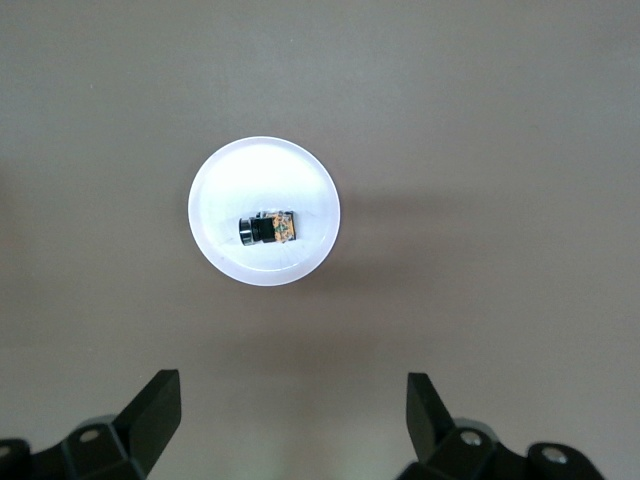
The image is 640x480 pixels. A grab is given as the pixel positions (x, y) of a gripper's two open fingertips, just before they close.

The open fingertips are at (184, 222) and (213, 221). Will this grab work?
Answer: Yes

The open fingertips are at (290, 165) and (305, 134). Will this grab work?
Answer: Yes

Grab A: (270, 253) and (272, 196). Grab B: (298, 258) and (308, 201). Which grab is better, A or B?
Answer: A

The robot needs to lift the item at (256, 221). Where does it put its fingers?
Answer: [[265, 203], [272, 247]]

